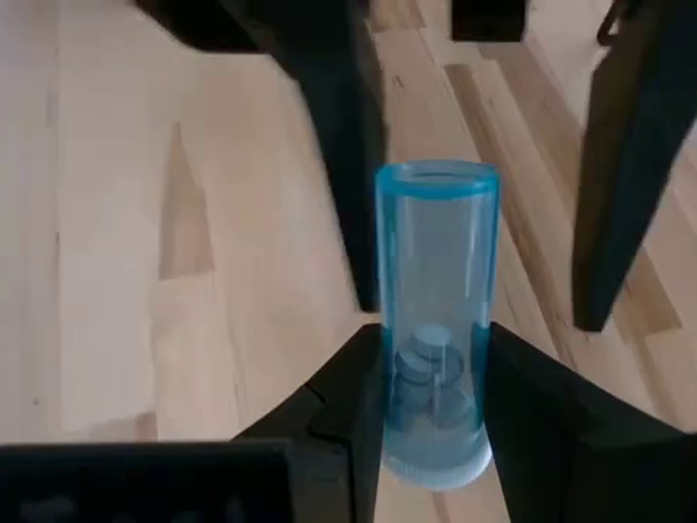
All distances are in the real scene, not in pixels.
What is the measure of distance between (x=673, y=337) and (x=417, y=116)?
0.217m

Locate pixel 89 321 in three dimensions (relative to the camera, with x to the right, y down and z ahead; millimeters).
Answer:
(-136, 32, 261)

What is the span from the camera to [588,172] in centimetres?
9.9

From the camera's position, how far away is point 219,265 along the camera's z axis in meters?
0.277

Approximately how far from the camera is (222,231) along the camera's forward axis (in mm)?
285

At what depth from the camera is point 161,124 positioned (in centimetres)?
31.4

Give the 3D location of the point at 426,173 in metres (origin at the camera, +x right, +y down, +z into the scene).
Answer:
(0.015, -0.017, 0.089)

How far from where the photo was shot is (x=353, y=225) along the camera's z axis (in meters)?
0.103

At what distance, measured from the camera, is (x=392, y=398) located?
9.7 cm

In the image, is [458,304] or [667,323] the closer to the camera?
[458,304]

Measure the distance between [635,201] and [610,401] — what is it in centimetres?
4.5

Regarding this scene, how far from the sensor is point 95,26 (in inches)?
13.56

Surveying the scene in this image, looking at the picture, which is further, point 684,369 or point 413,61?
point 413,61

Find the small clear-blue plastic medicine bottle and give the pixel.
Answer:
(434, 304)

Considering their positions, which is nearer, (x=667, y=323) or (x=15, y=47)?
(x=667, y=323)

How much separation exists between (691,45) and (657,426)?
0.215 ft

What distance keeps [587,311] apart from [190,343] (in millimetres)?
209

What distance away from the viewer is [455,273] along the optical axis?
0.290ft
